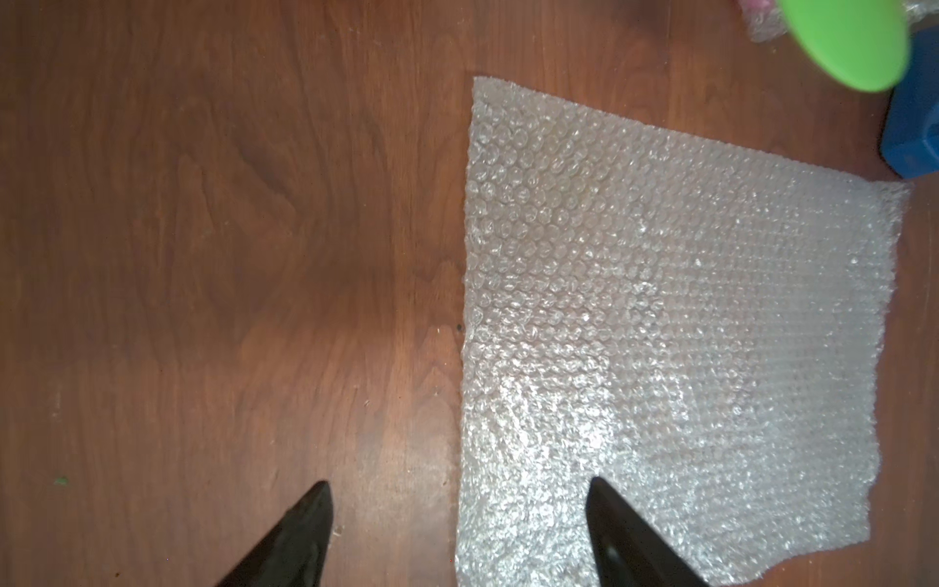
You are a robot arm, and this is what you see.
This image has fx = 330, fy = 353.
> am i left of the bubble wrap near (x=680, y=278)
Yes.
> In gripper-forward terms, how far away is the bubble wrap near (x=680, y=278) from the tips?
14.3cm.
